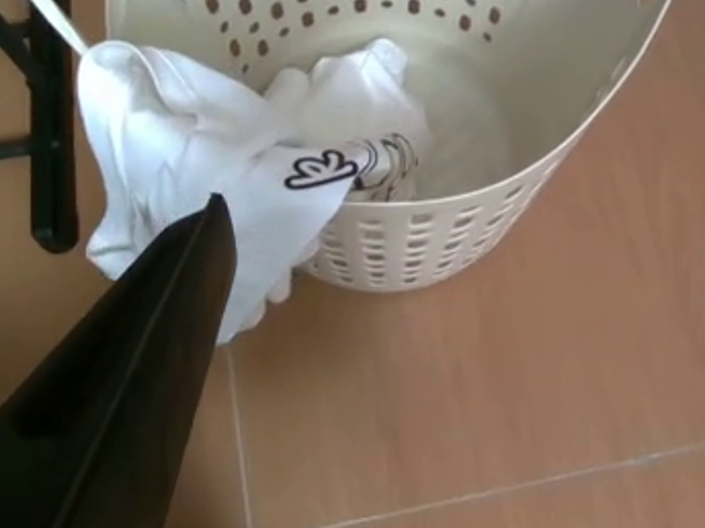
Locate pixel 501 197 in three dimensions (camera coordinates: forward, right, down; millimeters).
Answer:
(447, 102, -45)

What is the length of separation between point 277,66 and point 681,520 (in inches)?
25.57

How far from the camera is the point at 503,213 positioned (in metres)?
0.504

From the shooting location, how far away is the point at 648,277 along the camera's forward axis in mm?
729

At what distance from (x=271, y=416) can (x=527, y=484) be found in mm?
270

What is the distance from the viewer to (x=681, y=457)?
0.665m

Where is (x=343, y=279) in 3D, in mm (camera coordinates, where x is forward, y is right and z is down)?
(654, -7, 15)

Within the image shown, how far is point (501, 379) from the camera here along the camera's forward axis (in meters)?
0.700

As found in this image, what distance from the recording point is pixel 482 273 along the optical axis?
73.5 cm

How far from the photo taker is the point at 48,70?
823 mm

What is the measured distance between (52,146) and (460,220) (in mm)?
530

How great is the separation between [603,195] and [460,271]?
200 millimetres

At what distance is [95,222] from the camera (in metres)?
0.782

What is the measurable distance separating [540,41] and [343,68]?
8.69 inches

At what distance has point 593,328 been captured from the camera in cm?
71.3

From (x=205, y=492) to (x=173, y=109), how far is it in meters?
0.410

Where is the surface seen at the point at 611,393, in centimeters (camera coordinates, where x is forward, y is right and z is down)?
(68.9, 27.7, 13.9)

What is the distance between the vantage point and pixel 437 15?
75.2 centimetres
